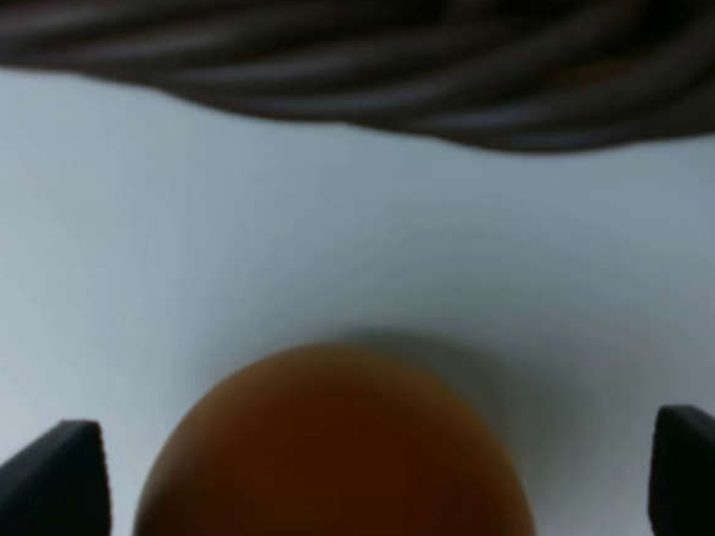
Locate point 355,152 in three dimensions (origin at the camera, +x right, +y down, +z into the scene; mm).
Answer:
(-1, -24, 155)

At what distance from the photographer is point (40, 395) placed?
0.521 ft

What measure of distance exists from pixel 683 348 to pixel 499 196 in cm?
4.8

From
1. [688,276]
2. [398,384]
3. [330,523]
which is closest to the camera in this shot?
[330,523]

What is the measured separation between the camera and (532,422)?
153 mm

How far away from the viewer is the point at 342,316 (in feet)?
0.510

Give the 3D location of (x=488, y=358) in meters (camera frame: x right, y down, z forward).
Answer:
(0.027, 0.019, 0.154)

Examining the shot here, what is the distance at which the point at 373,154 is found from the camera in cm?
15.5

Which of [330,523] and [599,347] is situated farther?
[599,347]

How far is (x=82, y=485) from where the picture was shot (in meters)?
0.109

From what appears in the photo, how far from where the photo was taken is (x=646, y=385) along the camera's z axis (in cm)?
15.2

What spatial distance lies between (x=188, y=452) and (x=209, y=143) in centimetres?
6.6

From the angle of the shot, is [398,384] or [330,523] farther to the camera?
[398,384]

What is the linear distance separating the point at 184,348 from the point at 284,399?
42mm

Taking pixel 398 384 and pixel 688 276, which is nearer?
pixel 398 384

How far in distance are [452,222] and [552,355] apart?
0.111ft

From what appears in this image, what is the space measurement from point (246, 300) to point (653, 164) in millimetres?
88

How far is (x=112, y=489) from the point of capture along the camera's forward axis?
0.158 meters

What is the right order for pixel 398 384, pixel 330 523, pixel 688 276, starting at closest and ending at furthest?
1. pixel 330 523
2. pixel 398 384
3. pixel 688 276

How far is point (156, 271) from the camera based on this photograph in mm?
157

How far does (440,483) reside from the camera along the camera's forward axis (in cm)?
11.2

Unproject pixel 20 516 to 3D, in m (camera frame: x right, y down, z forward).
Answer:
(-0.041, 0.031, 0.092)

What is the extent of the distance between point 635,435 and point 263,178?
92 millimetres
